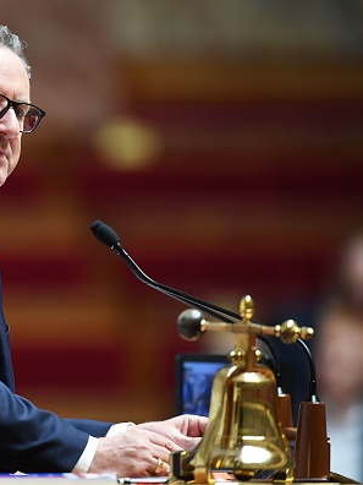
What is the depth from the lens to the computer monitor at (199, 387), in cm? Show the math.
Edges: (202, 353), (202, 416)
Real span across the line of sight ≈ 7.6 cm
Span in the image = 416 - 353 = 63 px
Focal length ≈ 6560 px
Depth = focal length · real span / span in the image = 6560 · 7.6 / 63 = 791.4 cm
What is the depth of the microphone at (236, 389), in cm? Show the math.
Edges: (98, 220), (182, 482)
Real span across the line of sight ≈ 31.6 cm
Span in the image = √((182 - 98)² + (482 - 220)²) = 275 px
Depth = focal length · real span / span in the image = 6560 · 31.6 / 275 = 753.8 cm
